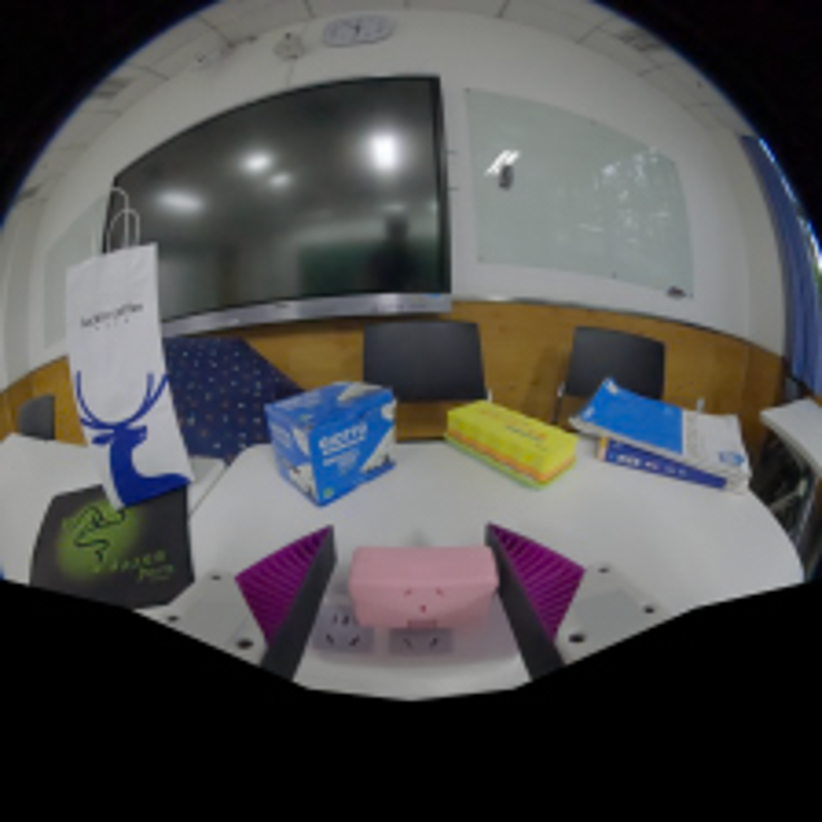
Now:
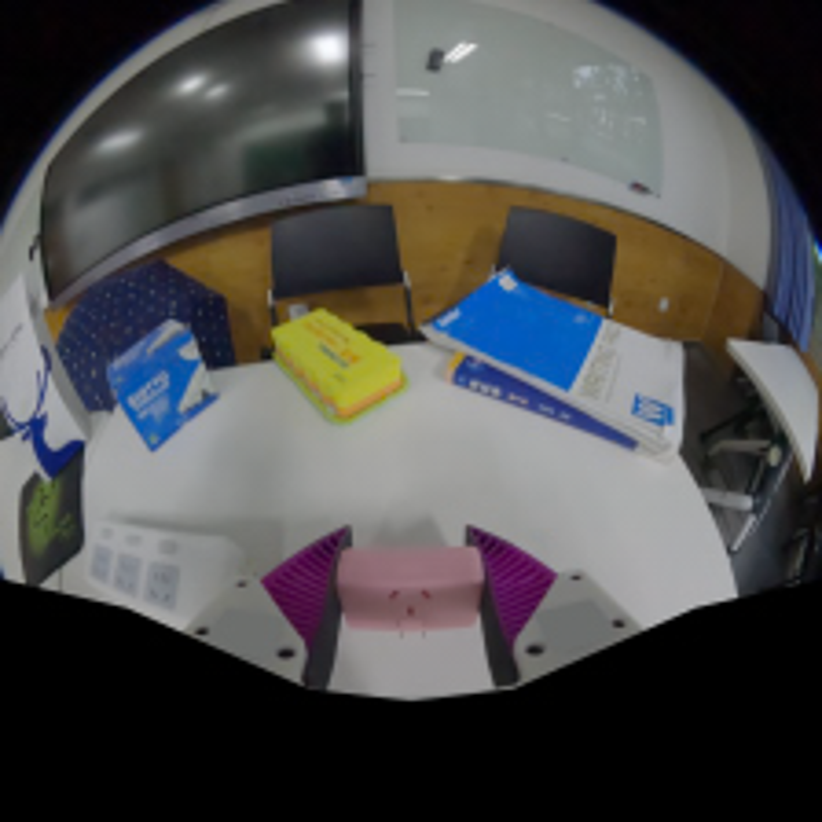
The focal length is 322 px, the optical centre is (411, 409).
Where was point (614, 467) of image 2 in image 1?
[716, 501]
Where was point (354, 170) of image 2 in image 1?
[442, 286]
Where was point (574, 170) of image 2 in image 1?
[622, 284]
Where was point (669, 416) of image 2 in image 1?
[742, 459]
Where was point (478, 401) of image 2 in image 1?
[625, 472]
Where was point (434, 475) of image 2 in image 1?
[621, 517]
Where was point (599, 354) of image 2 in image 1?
[688, 432]
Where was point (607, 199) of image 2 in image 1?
[649, 310]
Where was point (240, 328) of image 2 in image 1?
hidden
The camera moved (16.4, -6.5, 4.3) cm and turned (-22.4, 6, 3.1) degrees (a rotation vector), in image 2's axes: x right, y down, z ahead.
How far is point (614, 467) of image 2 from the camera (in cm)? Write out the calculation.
Same point in image 1: (716, 501)
Lens distortion: too large to triangulate
Depth by eye: about 24.9 cm
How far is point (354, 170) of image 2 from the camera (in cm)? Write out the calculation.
Same point in image 1: (442, 286)
Lens distortion: too large to triangulate
Depth by eye: about 87.3 cm
